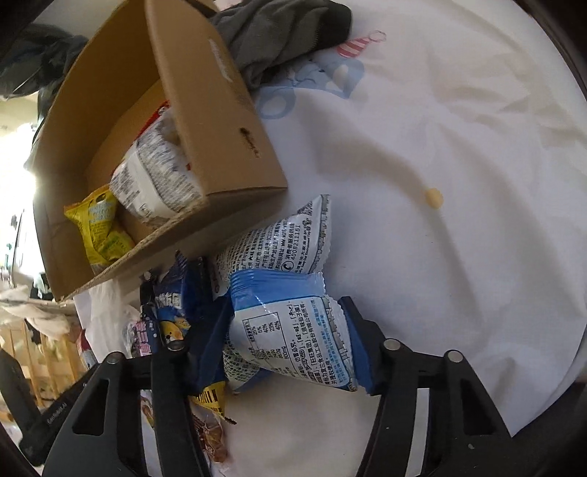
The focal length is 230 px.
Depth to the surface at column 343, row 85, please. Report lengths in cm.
About 14.1 centimeters
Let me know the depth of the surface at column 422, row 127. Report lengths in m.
About 0.109 meters
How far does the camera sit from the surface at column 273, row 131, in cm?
About 16.4 centimeters
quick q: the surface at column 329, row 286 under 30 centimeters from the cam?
Yes
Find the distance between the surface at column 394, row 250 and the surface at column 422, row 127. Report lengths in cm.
About 8.2 centimeters
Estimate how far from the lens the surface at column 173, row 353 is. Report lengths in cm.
About 6.9 centimeters
